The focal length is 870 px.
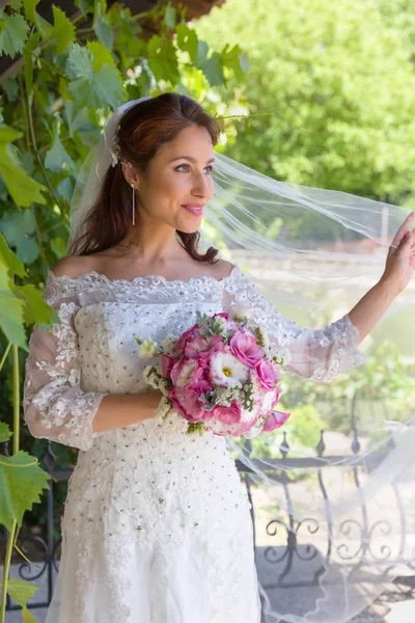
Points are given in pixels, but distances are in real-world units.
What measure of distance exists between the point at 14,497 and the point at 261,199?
1586 millimetres

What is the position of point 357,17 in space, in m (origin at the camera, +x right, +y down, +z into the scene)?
(3.24, -6.35, 18.88)

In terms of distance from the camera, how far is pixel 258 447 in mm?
2990

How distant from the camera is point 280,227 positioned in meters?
2.85

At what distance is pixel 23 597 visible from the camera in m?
1.90

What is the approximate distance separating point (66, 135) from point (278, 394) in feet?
5.63

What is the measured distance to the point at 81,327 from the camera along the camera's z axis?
7.82 ft

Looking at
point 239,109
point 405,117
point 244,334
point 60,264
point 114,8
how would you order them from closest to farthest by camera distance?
point 244,334 < point 60,264 < point 114,8 < point 239,109 < point 405,117

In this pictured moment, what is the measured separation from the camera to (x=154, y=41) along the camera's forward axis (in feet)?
11.1

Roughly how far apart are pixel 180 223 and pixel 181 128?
10.7 inches

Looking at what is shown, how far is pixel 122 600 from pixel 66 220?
5.00 feet

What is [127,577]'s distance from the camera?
7.27 feet

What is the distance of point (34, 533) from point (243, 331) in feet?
12.9

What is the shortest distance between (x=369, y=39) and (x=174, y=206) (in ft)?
57.5

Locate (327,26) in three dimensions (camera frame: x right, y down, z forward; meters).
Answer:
(2.60, -6.18, 18.98)

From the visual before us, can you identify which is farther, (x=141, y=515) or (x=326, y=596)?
(x=326, y=596)

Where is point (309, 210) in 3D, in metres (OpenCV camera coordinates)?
(0.32, -0.32, 2.77)

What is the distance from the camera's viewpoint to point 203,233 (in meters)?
2.91

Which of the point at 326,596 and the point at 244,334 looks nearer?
the point at 244,334

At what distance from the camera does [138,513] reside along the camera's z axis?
2252mm

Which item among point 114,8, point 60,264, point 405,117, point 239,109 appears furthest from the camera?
point 405,117

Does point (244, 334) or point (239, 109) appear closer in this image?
point (244, 334)

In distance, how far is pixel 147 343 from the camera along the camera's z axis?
2111 millimetres
